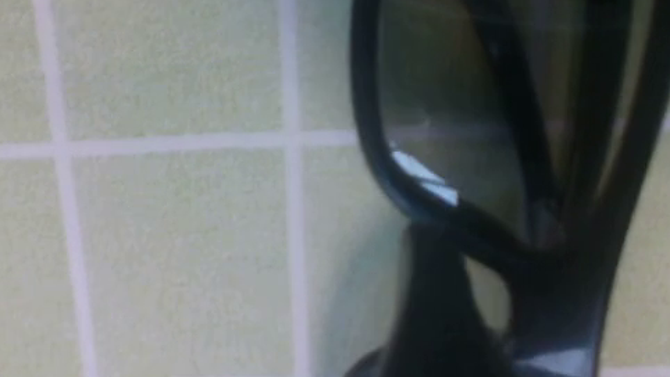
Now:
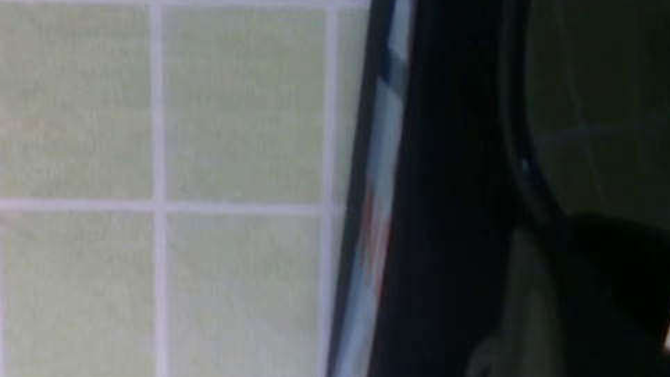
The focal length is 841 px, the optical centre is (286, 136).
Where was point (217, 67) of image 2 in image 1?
out of view
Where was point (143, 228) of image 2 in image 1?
out of view
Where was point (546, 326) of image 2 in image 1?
on the gripper
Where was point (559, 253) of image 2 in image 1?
on the gripper
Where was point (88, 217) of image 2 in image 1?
out of view
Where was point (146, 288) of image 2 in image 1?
out of view
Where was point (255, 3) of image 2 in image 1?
out of view
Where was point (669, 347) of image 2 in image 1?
on the gripper
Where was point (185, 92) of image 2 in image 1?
out of view
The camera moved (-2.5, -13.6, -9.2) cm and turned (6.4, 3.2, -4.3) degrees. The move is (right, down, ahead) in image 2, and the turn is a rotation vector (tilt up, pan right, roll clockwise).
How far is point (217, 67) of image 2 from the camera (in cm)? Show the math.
In image 1: out of view, so can't triangulate
Depth by eye ≈ 18.9 cm
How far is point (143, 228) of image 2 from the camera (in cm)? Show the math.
In image 1: out of view, so can't triangulate
Depth by eye ≈ 19.8 cm
